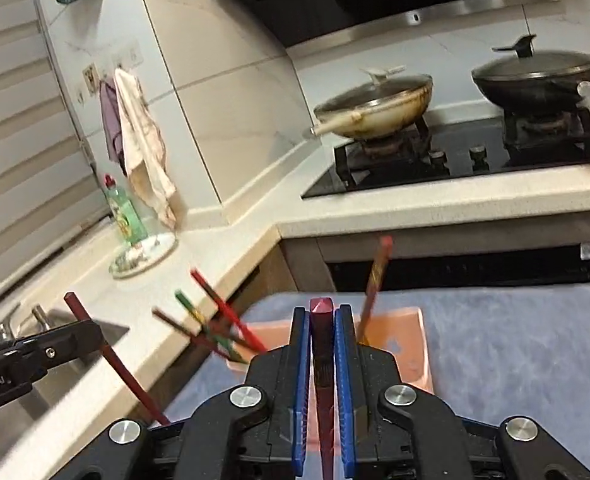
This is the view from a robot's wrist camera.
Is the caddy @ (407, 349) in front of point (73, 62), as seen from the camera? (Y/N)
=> Y
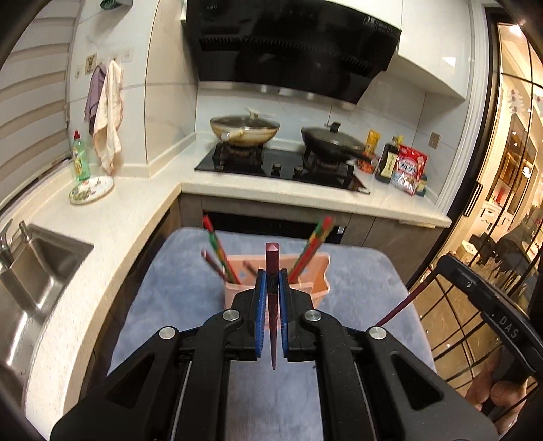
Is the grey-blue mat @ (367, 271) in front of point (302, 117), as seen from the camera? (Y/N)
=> Y
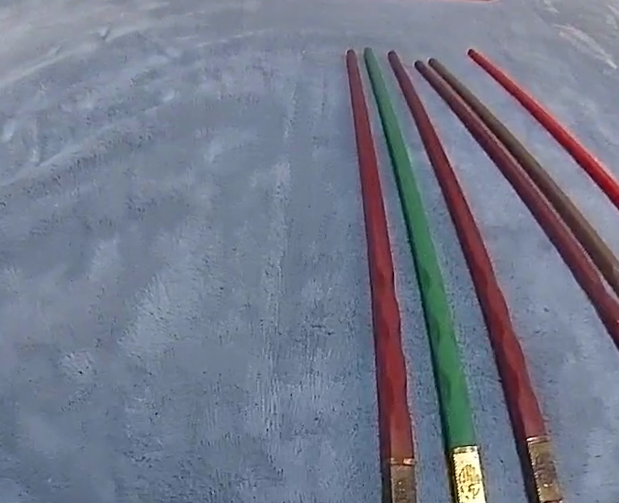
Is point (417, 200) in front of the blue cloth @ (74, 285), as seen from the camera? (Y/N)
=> N
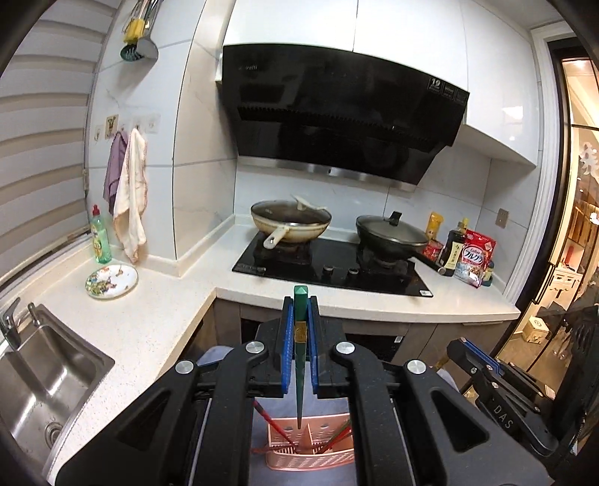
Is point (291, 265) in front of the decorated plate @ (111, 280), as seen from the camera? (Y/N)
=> N
